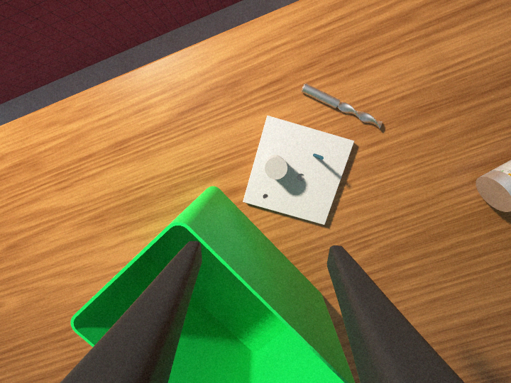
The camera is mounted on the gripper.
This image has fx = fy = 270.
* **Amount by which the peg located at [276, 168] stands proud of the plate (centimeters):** 3.5
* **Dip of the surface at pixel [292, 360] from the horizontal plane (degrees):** 90
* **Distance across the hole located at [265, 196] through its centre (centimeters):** 0.7
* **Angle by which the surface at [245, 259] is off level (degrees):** 90
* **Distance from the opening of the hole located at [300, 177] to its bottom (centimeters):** 0.5
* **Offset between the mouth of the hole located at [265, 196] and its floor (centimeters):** 0.8
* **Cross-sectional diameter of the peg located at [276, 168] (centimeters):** 2.7
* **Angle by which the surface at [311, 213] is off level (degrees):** 0
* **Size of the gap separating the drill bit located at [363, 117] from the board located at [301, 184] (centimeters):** 2.6
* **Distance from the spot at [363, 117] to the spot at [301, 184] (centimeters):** 11.4
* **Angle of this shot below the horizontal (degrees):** 78
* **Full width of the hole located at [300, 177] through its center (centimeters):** 1.0
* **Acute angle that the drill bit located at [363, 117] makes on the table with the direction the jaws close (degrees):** 23
